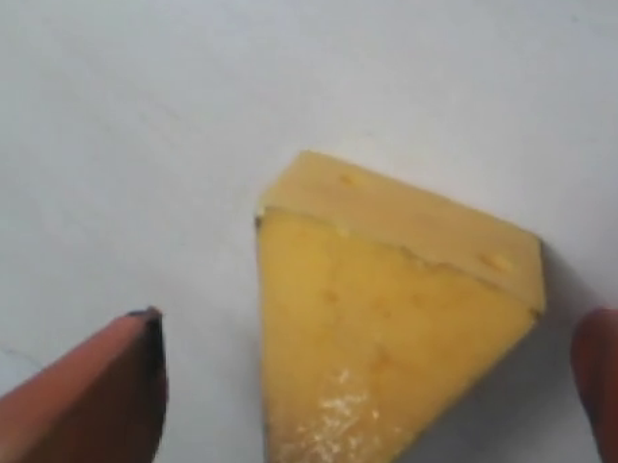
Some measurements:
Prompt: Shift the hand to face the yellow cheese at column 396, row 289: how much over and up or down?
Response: right: 0.00 metres; up: 0.02 metres

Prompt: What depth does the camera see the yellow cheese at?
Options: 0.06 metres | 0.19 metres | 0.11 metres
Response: 0.11 metres

